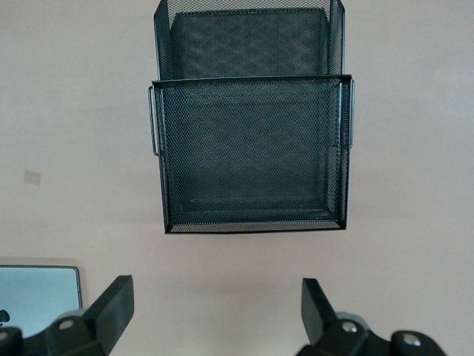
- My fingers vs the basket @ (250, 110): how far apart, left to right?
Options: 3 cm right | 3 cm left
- 3 cm right
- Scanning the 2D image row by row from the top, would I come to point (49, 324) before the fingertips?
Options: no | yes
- no
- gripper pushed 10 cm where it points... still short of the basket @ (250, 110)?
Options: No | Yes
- Yes
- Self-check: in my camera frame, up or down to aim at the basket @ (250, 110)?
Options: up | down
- up
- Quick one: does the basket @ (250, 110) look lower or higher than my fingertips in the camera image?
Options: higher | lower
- higher
